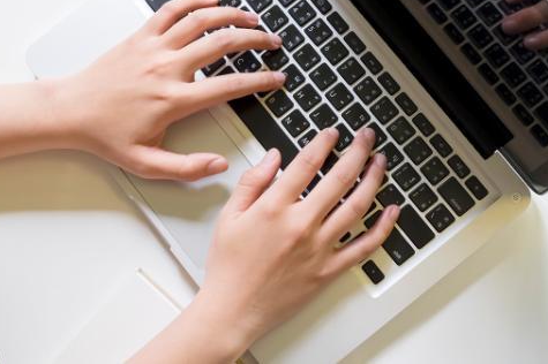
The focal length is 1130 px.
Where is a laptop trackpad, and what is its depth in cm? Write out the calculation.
Pixel: (199, 195)
Opposite edges: (196, 273), (207, 112)
Span in pixels = sqrt((207 - 196)**2 + (273 - 112)**2) = 161 px
Actual span ~ 11.8 cm
Distance = focal length * actual span / span in pixels = 1130 * 11.8 / 161 = 82.8 cm
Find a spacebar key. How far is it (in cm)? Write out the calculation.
Pixel: (264, 127)
Opposite edges: (238, 98), (293, 159)
Span in pixels = sqrt((293 - 238)**2 + (159 - 98)**2) = 82 px
Actual span ~ 6.1 cm
Distance = focal length * actual span / span in pixels = 1130 * 6.1 / 82 = 84.1 cm
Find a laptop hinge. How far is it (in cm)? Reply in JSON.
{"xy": [398, 28], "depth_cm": 83.3}
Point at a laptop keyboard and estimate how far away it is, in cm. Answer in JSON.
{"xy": [329, 85], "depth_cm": 83.4}
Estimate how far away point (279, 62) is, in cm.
84.0
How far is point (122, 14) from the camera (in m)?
0.858
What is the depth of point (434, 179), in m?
0.815
